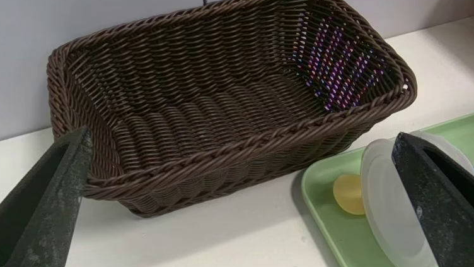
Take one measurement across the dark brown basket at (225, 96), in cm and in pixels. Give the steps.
True size ≈ 19.2 cm
Edge pixels: (204, 4), (257, 184)
Apparent size = √((257 - 204)² + (184 - 4)²) = 188 px
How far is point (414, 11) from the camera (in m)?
0.518
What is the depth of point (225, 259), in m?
0.354
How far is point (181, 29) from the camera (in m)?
0.420
